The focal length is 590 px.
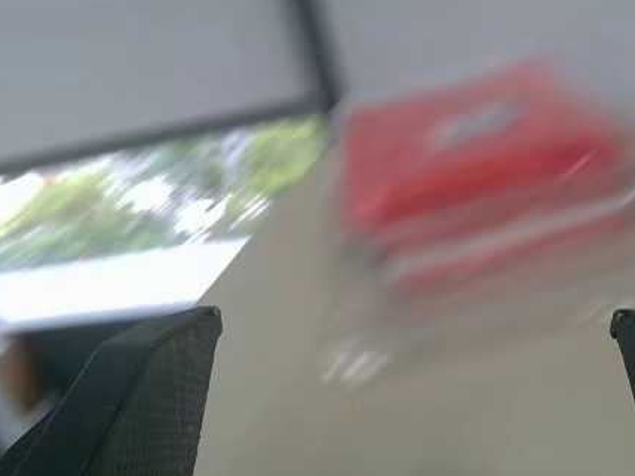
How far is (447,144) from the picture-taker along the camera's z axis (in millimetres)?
413

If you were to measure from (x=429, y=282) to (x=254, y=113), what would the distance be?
579 mm

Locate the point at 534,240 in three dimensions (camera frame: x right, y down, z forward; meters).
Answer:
(0.128, 0.002, 0.336)

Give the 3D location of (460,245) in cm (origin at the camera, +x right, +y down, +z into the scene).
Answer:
(8.8, 0.5, 35.6)

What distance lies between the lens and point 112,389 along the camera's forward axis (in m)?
0.067

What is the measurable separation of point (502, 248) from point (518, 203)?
0.100 feet

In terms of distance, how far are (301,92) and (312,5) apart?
0.379 feet

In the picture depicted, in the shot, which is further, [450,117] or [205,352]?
[450,117]

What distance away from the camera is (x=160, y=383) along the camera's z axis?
0.248ft

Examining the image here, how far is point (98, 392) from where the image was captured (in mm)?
67

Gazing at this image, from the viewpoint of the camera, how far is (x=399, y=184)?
0.390 metres

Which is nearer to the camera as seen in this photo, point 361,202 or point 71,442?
point 71,442

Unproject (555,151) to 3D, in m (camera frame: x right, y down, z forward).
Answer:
(0.143, -0.052, 0.345)

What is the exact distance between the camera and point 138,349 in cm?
7.5

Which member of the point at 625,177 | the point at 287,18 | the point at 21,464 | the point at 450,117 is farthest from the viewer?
the point at 287,18

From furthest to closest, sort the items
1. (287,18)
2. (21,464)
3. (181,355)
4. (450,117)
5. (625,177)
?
(287,18)
(450,117)
(625,177)
(181,355)
(21,464)

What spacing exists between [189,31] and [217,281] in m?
0.492

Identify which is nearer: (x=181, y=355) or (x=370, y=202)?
(x=181, y=355)

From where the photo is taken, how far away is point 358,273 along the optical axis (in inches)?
16.13

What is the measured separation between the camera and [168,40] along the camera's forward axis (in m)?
0.859

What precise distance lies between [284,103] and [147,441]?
816 millimetres

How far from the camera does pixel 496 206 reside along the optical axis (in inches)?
13.92

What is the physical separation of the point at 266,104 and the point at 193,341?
0.803 meters
